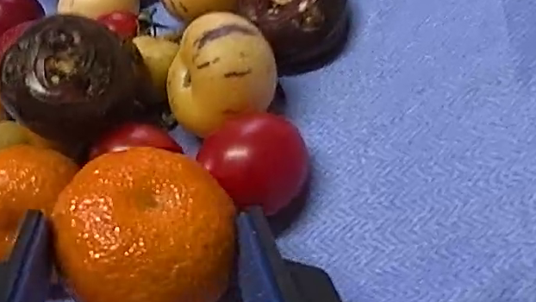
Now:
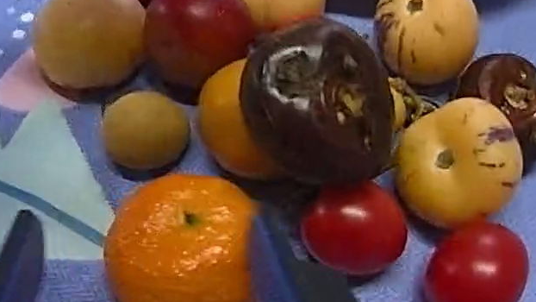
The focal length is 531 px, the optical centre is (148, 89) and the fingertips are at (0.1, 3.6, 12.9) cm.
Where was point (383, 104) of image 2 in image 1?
[115, 55]
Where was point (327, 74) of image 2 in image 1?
[43, 53]
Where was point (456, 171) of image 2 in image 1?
[192, 83]
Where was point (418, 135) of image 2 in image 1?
[173, 68]
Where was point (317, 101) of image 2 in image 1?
[40, 77]
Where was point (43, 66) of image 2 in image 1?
out of view
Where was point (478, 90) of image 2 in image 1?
[246, 5]
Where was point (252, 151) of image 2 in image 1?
[43, 135]
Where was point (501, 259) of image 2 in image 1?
[253, 144]
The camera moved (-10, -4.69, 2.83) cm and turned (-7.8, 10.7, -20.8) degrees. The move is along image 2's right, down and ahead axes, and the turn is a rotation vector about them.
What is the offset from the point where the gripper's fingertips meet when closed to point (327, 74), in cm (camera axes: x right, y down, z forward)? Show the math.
Same point in image 1: (43, 53)
Lens distortion: small
Without the rotation = (43, 53) rotated by (7.8, -10.7, 20.8) degrees = (-32, -80)
Parallax in x = -32 - 327 = -359 px
Pixels from centre = -32 - 148 = -180 px
Depth = (focal length × move right - pixels from centre × move ahead) / parallax = (531 × (-10) - (-180) × 2.83) / (-359) = (-5310 - (-509.4)) / (-359) = -4800.6 / (-359) = 13.4 cm
Right of the camera ≈ 4.7 cm
Down from the camera ≈ -0.4 cm
Offset = (right, down, depth) - fingertips = (4.7, -0.4, 13.4) - (0.1, 3.6, 12.9) = (4.6, -4.0, 0.5) cm
Between the fingers? no
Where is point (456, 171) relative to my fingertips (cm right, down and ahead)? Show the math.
Same point in image 1: (192, 83)
Lens distortion: too large to triangulate
Depth by eye ≈ 13.2 cm
Right of the camera ≈ 8.8 cm
Down from the camera ≈ 2.3 cm
Offset = (right, down, depth) - fingertips = (8.8, 2.3, 13.2) - (0.1, 3.6, 12.9) = (8.7, -1.3, 0.3) cm
Between the fingers? no
